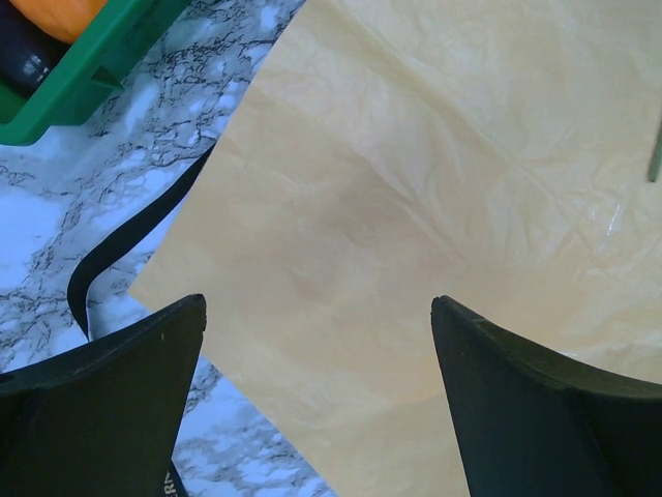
Relative to my fingertips, how far to the side is the dark purple eggplant, in millimetres? Answer in JSON. Count left as positive. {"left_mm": 172}
Along the approach direction, how far is the dark purple eggplant past the fingertips, in millimetres? Answer in JSON. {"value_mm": 160}
